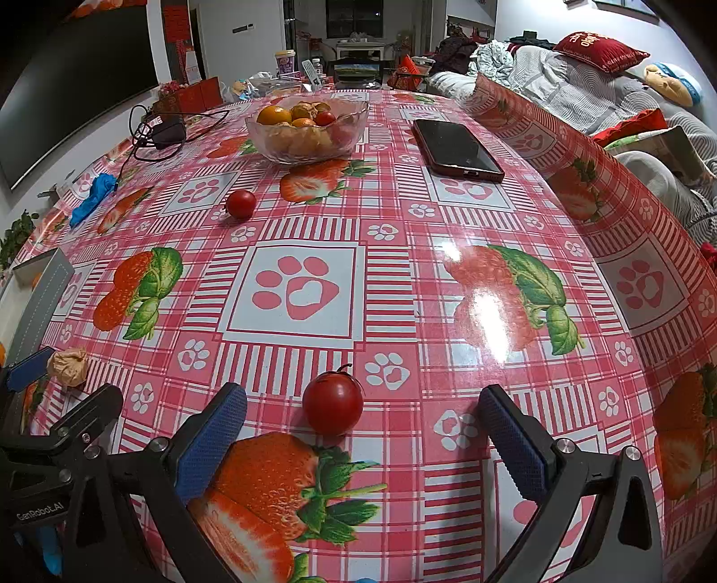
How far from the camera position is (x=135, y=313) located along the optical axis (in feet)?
0.44

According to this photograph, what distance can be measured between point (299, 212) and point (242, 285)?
7.1 centimetres

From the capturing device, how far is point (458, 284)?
0.481 feet

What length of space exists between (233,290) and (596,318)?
224 mm

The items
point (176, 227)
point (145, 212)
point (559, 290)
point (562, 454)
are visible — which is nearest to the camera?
point (562, 454)

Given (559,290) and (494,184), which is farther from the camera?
(494,184)

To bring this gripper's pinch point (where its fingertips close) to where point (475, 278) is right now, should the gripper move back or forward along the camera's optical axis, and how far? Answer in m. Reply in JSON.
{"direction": "forward", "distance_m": 0.020}

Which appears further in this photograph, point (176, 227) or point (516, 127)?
point (516, 127)

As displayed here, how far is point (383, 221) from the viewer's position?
0.18 meters

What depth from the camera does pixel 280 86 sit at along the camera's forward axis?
67.6 centimetres

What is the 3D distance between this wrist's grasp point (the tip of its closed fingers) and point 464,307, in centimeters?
6.5

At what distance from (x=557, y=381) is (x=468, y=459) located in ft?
0.20

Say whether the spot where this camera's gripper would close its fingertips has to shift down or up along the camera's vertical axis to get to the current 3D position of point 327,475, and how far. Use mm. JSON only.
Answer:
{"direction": "down", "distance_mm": 28}

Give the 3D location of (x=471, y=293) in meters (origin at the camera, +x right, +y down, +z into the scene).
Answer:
(0.060, -0.008, 0.143)

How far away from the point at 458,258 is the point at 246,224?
0.15m

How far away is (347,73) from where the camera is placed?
0.67 meters

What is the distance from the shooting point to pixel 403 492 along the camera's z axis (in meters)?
0.09

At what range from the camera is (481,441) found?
0.323 ft

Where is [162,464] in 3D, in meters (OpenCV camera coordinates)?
(-0.055, 0.043, 0.052)

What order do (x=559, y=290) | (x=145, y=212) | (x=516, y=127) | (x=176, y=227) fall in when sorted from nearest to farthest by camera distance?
(x=559, y=290), (x=176, y=227), (x=145, y=212), (x=516, y=127)

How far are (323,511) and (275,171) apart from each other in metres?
0.26

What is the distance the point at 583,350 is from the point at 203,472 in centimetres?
18.6

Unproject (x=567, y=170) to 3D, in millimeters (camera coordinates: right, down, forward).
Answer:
(223, -148, 211)

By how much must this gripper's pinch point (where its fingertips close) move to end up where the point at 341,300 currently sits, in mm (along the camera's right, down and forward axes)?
(-11, -40, 11)

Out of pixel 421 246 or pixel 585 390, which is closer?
pixel 585 390

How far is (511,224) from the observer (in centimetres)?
18.3

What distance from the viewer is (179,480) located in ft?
0.17
